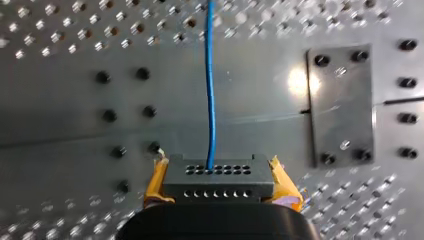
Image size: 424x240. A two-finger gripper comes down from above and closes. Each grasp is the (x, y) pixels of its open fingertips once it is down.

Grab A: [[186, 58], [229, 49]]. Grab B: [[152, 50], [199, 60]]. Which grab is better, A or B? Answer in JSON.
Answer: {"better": "A", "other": "finger_hits_object"}

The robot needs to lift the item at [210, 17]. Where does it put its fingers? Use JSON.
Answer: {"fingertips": [[184, 46], [231, 56]]}

